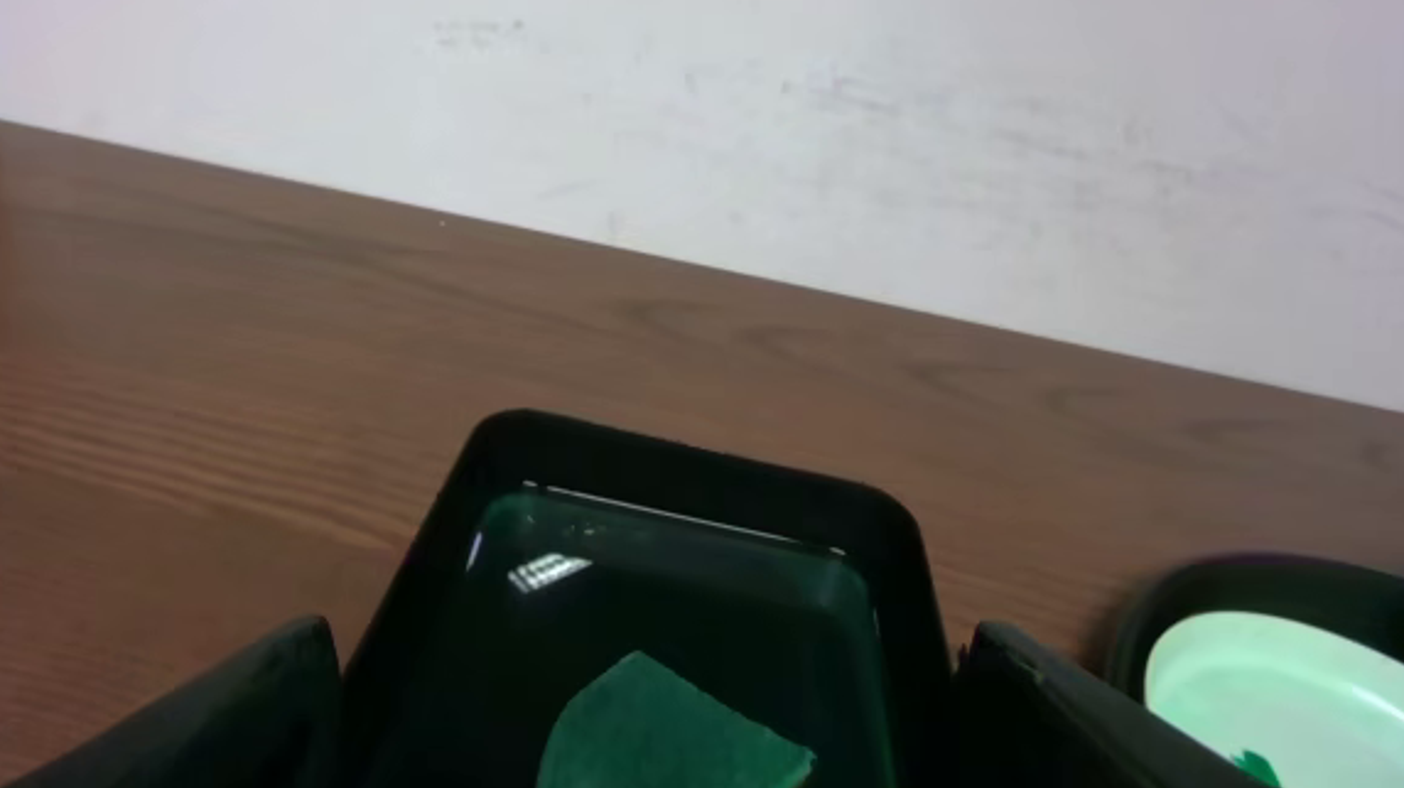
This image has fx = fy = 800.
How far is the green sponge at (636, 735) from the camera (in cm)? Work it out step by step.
Real size ≈ 7.1 cm
Endpoints: (551, 735), (779, 735)
Size in the image = 779 − 551 = 228 px
Distance = focal length × real size / size in the image = 800 × 7.1 / 228 = 24.9 cm
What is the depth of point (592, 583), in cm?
32.0
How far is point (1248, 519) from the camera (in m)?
0.464
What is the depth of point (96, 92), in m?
0.601
